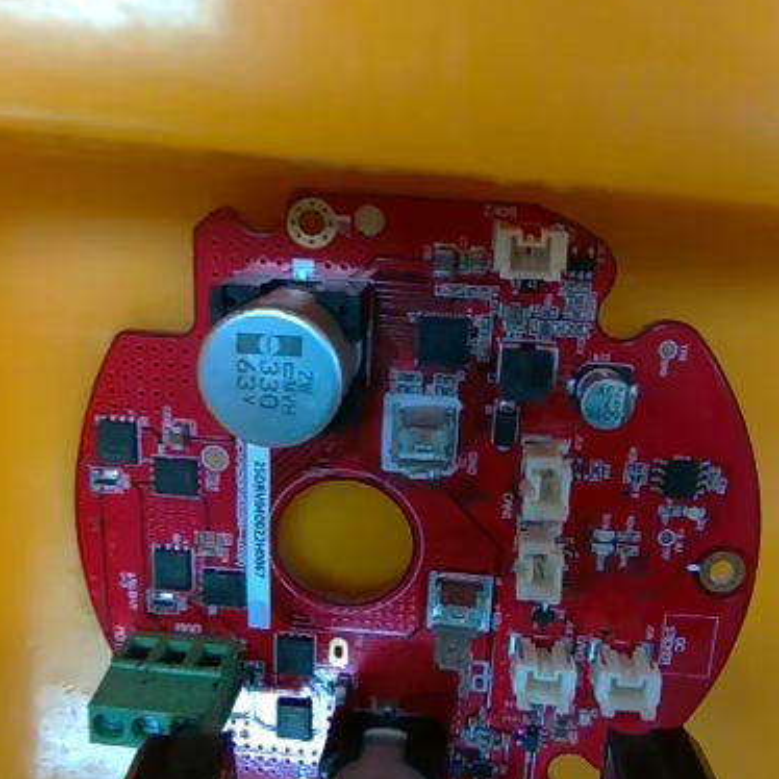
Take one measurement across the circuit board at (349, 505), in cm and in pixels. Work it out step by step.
Real span ≈ 9.0 cm
Edges: (79, 495), (757, 522)
Span in pixels = √((757 − 79)² + (522 − 495)²) = 679 px
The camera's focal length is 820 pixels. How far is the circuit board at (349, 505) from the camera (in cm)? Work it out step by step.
Depth = focal length × real span ÷ span in pixels = 820 × 9.0 ÷ 679 = 10.9 cm
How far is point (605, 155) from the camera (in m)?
0.11
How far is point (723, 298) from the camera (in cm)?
11.3
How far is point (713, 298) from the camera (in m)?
0.11
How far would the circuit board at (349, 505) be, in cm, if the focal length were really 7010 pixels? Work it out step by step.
Depth = focal length × real span ÷ span in pixels = 7010 × 9.0 ÷ 679 = 92.9 cm
